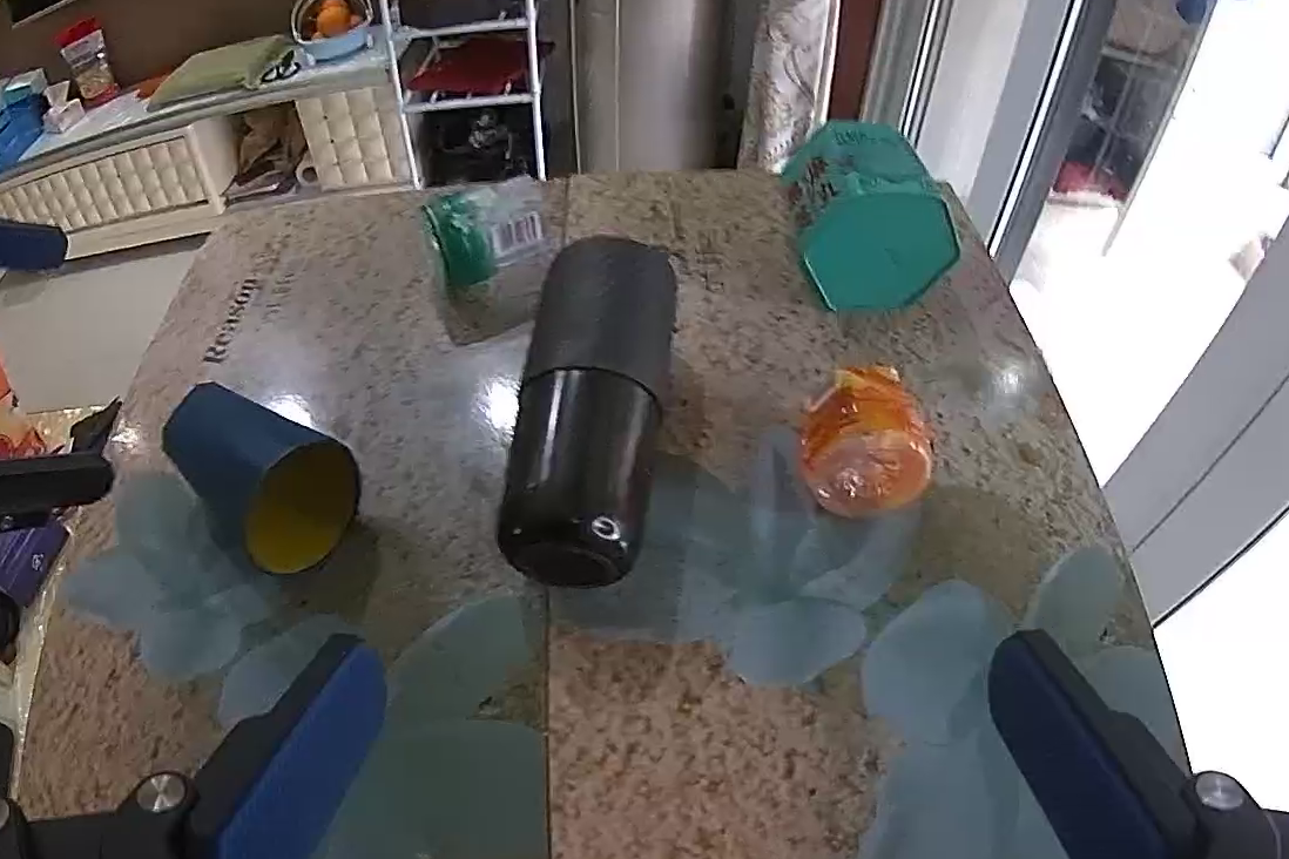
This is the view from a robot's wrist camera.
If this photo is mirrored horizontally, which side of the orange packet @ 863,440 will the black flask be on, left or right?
right
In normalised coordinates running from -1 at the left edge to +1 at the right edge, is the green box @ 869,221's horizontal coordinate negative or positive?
positive
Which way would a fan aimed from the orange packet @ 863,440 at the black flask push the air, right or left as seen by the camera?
left
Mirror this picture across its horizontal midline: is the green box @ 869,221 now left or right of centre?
right
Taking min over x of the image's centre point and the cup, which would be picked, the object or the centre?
the object
